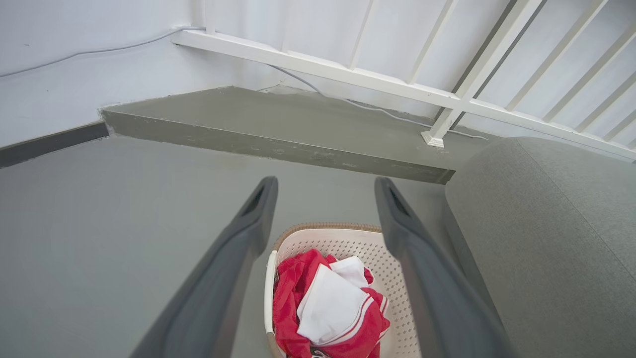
- additional distance the spot at pixel (286, 152) beyond the spot at pixel (88, 218): 23.6 cm.
- distance from camera to the spot at pixel (357, 246): 49.8 cm.
- the spot at pixel (163, 13)-the spot at pixel (74, 256) closer to camera: The spot at pixel (74, 256).
- depth at the spot at pixel (71, 192): 49.6 cm.
